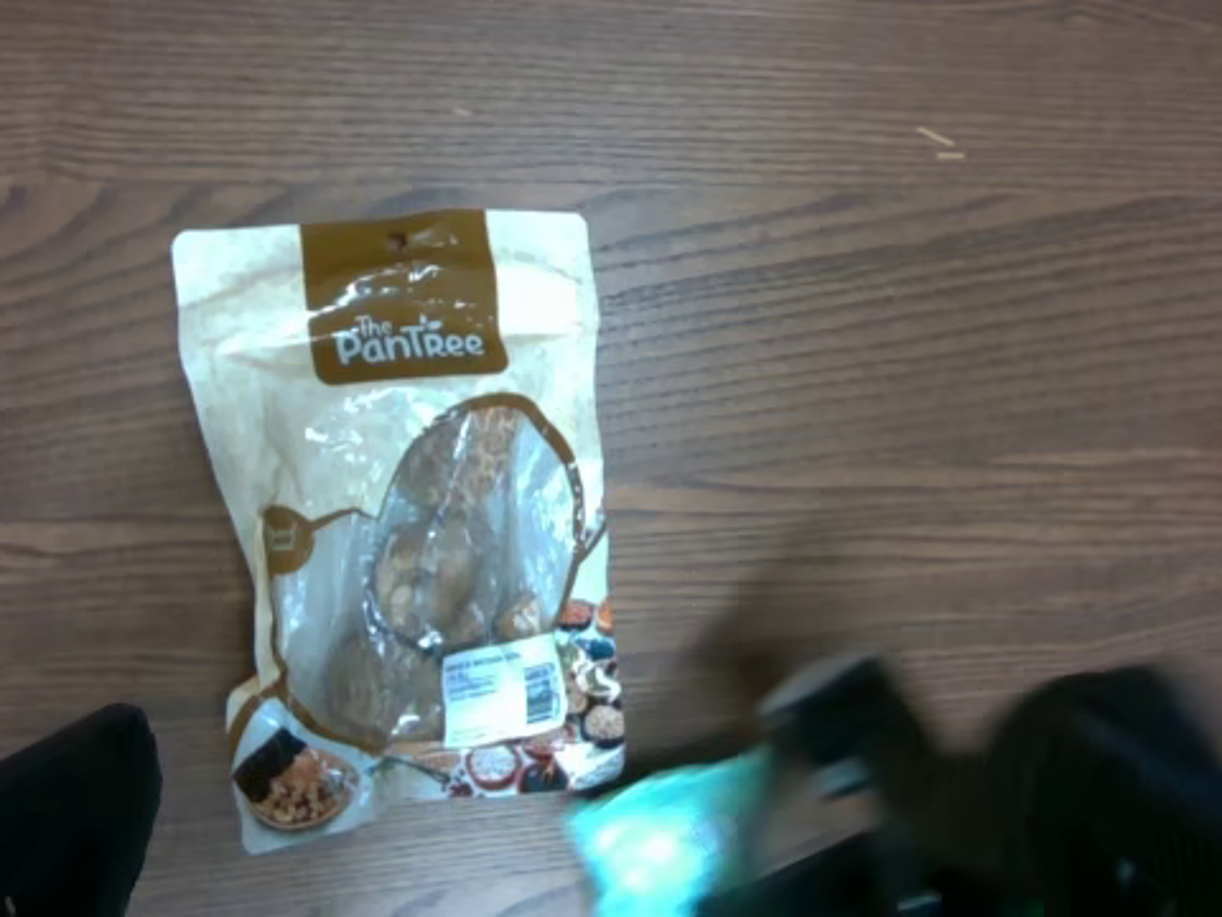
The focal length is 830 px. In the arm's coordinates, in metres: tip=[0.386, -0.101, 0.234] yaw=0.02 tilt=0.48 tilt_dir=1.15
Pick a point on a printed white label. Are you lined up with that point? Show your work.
Printed white label: at (505, 678)
Where the gripper would land: (451, 535)
Gap right in the picture ≈ 0.021 m
Gap up in the picture ≈ -0.055 m
Picture right, in the arm's axes = (cos(yaw), sin(yaw)) = (cos(0.02), sin(0.02)) = (1.000, 0.020)
Picture up, in the arm's axes = (-sin(yaw), cos(yaw)) = (-0.020, 1.000)
Move = gap right × picture right + gap up × picture up = 0.021 × (1.000, 0.020) + (-0.055) × (-0.020, 1.000) = (0.022, -0.055) m
New position = tip + move = (0.386, -0.101) + (0.022, -0.055) = (0.408, -0.156) m
Distance to move = √(0.022² + (-0.055)²) = 0.059 m
Lined up (within 0.02 m)? 0.059 ≥ 0.02, so no
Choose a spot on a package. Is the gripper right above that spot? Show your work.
Package: at (390, 334)
Where the gripper would land: (451, 535)
Gap right in the picture ≈ -0.022 m
Gap up in the picture ≈ 0.072 m
Picture right, in the arm's axes = (cos(yaw), sin(yaw)) = (cos(0.02), sin(0.02)) = (1.000, 0.020)
Picture up, in the arm's axes = (-sin(yaw), cos(yaw)) = (-0.020, 1.000)
Move = gap right × picture right + gap up × picture up = -0.022 × (1.000, 0.020) + 0.072 × (-0.020, 1.000) = (-0.023, 0.072) m
New position = tip + move = (0.386, -0.101) + (-0.023, 0.072) = (0.363, -0.029) m
Distance to move = √((-0.023)² + 0.072²) = 0.076 m
Lined up (within 0.02 m)? 0.076 ≥ 0.02, so no
